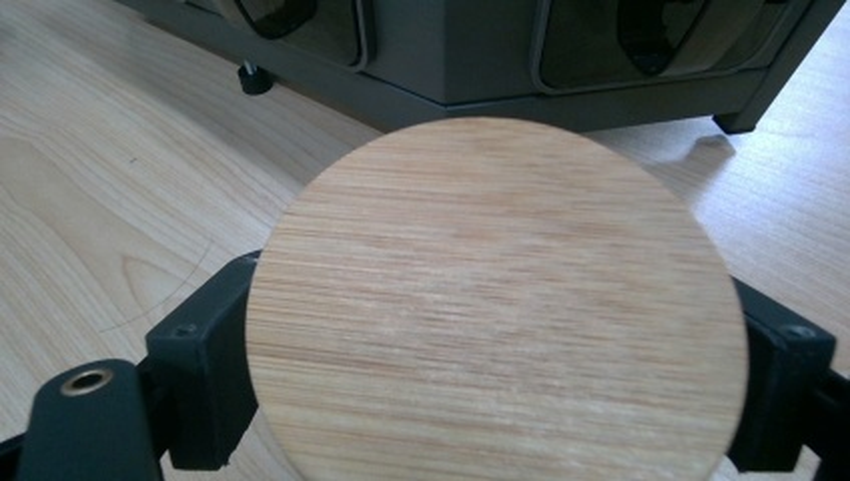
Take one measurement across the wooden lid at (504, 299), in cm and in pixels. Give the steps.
Physical size ≈ 7.3 cm
Opposite edges: (249, 299), (736, 299)
Size in the image = 736 − 249 = 487 px
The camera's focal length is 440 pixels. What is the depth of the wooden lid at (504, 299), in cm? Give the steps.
Depth = focal length × physical size / size in the image = 440 × 7.3 / 487 = 6.6 cm
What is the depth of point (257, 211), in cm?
21.4
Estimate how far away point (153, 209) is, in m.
0.216
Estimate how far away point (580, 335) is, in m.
0.062
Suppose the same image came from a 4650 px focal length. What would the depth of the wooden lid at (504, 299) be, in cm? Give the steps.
Depth = focal length × physical size / size in the image = 4650 × 7.3 / 487 = 69.7 cm
